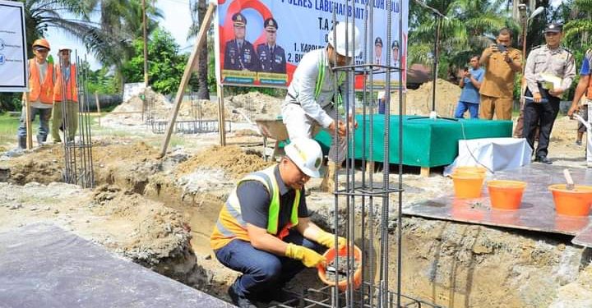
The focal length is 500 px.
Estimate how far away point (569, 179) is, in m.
3.760
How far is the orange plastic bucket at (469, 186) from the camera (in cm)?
454.7
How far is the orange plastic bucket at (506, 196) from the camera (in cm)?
406.2
